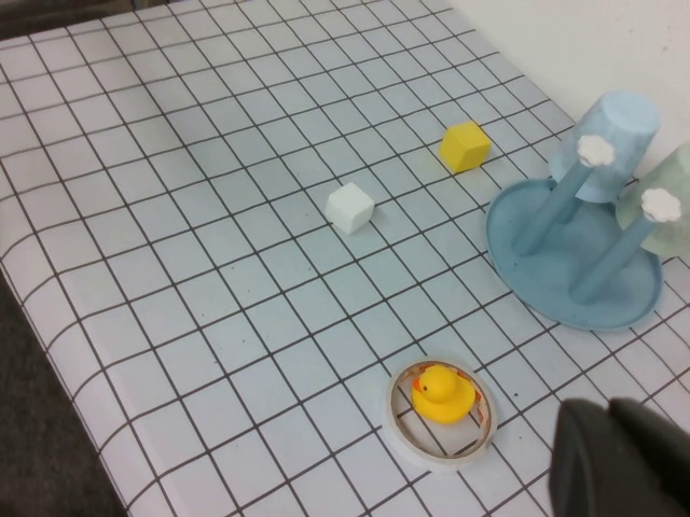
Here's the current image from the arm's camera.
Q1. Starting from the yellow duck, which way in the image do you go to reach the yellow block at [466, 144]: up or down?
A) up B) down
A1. A

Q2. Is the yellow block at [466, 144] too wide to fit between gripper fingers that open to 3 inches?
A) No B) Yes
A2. A

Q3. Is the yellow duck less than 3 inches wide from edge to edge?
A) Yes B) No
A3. A

